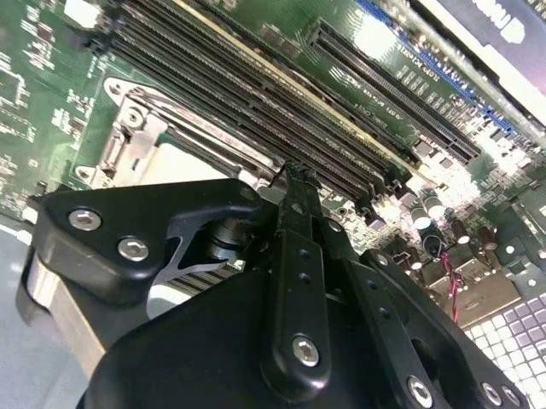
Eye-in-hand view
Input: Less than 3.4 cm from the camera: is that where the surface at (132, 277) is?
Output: no
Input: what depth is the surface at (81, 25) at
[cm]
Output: 11.9 cm
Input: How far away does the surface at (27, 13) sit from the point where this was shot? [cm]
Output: 13.3 cm
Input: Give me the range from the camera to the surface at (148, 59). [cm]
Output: 13.8 cm
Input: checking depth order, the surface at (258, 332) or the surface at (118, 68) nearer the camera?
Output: the surface at (258, 332)
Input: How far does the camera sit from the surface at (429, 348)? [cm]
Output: 9.3 cm
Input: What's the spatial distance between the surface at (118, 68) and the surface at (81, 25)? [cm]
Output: 2.5 cm
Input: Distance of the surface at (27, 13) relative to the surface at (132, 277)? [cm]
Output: 13.2 cm
